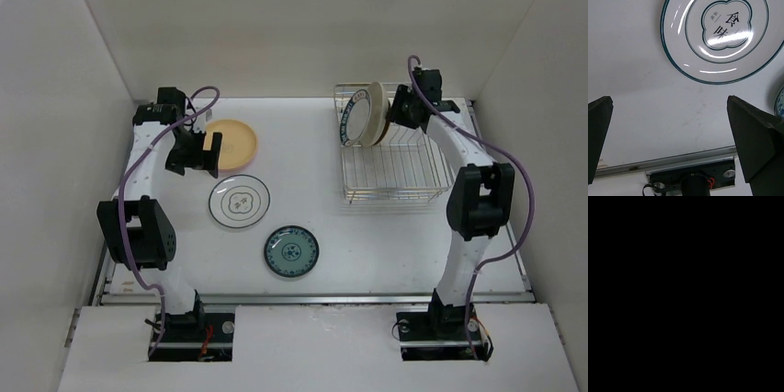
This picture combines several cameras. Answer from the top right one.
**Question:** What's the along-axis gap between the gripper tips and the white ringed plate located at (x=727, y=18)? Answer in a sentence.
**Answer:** The fingertips would draw level with the white ringed plate located at (x=727, y=18) after a forward move of 149 mm.

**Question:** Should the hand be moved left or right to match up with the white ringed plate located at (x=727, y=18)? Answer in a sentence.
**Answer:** In the photo, the white ringed plate located at (x=727, y=18) is found to the right of the gripper.

